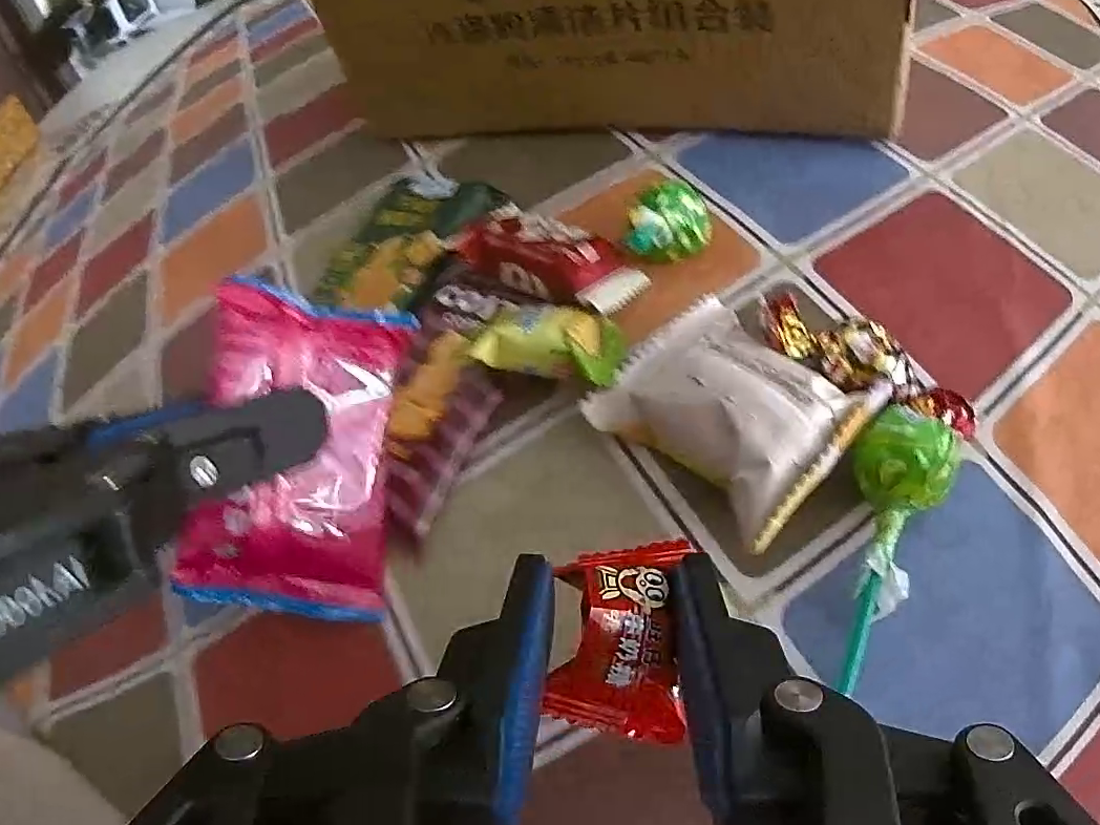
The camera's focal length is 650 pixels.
**Question:** Tell me the distance between the camera and the green lollipop at pixel 669,217.
(a) 8.9 centimetres
(b) 18.7 centimetres
**Answer:** (b)

**Question:** Find the true width of the green lollipop at pixel 669,217.
**Answer:** 2.5 centimetres

